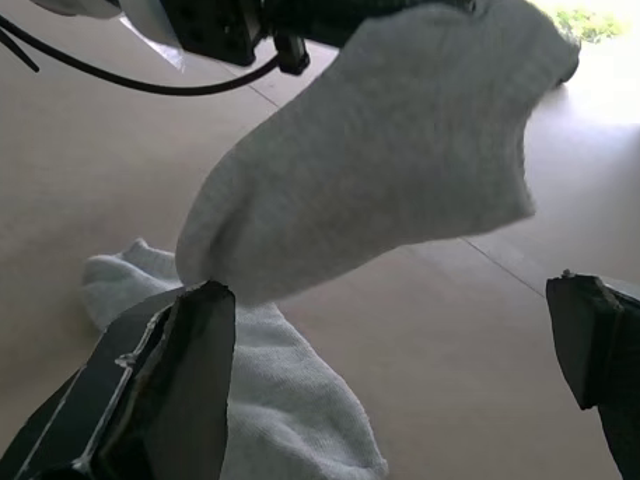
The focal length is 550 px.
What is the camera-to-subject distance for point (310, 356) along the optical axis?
0.771ft

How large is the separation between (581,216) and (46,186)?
317 mm

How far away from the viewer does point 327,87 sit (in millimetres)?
148

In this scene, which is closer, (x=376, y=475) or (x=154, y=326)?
(x=154, y=326)

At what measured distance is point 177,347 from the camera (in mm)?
74

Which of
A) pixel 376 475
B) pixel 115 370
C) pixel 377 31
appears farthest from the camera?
pixel 376 475

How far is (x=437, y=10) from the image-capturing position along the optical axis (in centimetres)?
13.5

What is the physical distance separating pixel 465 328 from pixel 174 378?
0.21 metres

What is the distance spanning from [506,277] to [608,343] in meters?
0.21

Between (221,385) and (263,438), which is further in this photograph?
(263,438)

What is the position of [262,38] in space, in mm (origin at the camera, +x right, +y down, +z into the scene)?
(-21, -73, 198)

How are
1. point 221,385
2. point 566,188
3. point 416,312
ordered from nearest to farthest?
point 221,385 → point 416,312 → point 566,188

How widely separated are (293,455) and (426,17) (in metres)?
0.15

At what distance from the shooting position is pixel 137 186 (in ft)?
1.05

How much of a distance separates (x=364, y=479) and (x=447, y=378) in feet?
0.19

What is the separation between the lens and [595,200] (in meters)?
0.35

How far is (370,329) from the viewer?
0.825 ft

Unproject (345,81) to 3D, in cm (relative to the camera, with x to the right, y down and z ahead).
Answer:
(0.7, -4.1, 14.3)

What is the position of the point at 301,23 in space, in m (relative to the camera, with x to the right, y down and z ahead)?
(-0.006, -0.071, 0.178)

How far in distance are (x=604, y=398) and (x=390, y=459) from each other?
0.441ft

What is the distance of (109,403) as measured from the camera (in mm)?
64

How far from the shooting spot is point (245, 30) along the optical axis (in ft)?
0.63

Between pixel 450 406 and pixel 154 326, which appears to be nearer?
pixel 154 326
